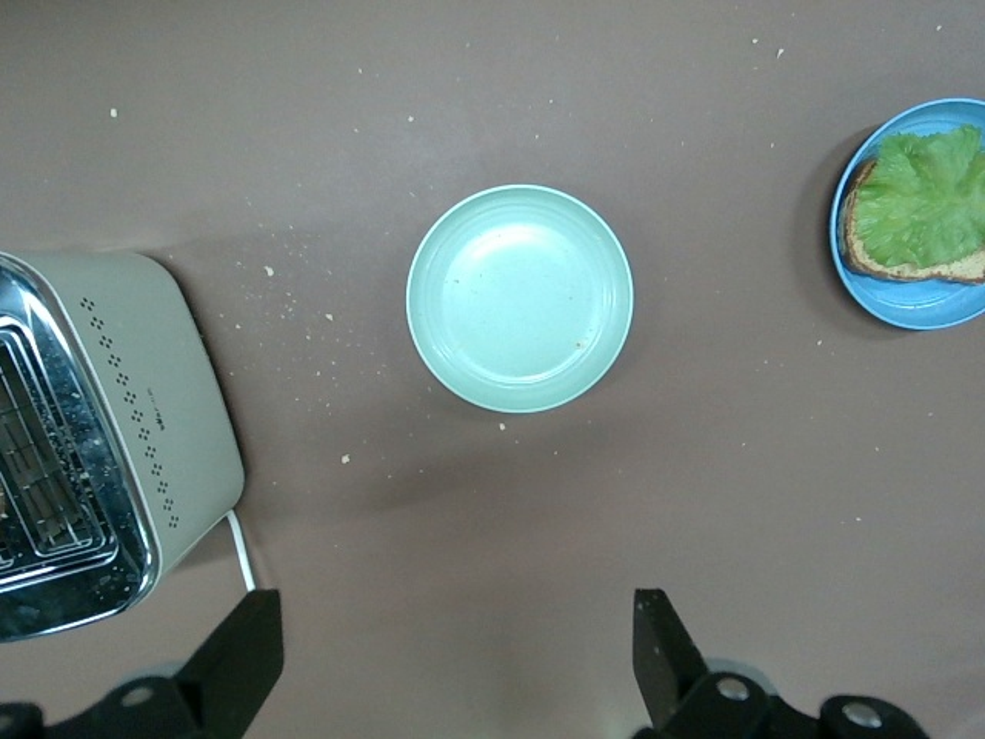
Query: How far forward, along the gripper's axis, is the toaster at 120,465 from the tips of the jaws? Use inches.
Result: 8.3 in.
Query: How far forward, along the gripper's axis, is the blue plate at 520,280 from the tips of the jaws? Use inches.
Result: 15.0 in.
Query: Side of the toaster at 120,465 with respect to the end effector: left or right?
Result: Left.
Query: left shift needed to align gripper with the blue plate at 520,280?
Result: No.
